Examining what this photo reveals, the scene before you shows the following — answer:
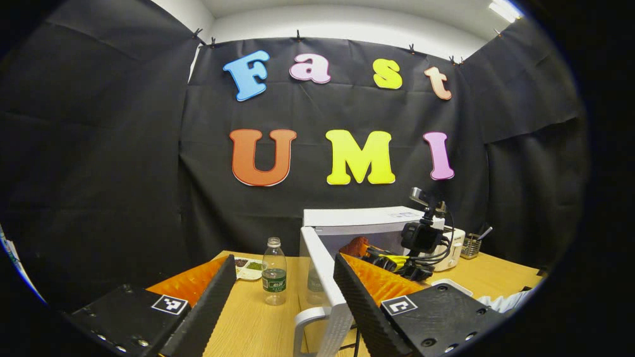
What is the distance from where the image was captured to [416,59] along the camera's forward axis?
1.002 meters

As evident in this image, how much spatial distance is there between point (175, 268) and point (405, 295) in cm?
93.1

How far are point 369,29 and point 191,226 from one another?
1771 mm

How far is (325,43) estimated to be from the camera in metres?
0.946

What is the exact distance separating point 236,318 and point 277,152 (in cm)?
74.4

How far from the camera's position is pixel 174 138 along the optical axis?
0.689 meters

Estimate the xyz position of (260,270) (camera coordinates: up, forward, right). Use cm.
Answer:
(-34.3, 57.3, -17.3)

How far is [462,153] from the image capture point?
3.141 ft

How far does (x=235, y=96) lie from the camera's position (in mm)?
859

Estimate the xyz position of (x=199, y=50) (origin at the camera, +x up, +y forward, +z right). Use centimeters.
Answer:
(84.4, 79.6, -65.3)

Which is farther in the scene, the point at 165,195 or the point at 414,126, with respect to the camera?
the point at 414,126

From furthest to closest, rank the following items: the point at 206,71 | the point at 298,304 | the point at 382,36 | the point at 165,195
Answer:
the point at 382,36
the point at 206,71
the point at 165,195
the point at 298,304

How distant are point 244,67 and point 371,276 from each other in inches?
44.58

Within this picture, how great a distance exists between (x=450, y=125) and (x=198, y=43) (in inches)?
61.21

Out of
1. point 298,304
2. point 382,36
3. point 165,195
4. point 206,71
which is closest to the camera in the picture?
point 298,304

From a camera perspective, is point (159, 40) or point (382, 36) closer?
point (159, 40)

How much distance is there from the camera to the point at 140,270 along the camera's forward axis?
463 millimetres

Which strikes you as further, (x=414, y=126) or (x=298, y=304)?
(x=414, y=126)

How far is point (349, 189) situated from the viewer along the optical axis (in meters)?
0.914

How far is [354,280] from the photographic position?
11.0cm

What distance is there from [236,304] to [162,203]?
543 millimetres

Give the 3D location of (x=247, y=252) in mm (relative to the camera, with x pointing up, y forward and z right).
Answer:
(-386, 820, -306)

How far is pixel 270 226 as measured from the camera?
0.840 metres
